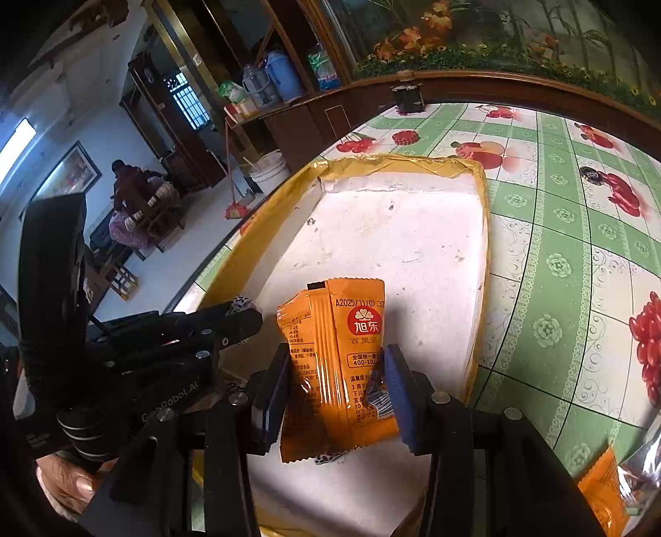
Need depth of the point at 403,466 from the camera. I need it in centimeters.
10.7cm

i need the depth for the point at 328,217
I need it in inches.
10.1in

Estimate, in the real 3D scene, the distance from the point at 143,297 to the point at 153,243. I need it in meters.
0.884m

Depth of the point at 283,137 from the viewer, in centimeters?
139.6cm

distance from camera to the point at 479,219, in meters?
0.184m

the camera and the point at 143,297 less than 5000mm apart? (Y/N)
Y

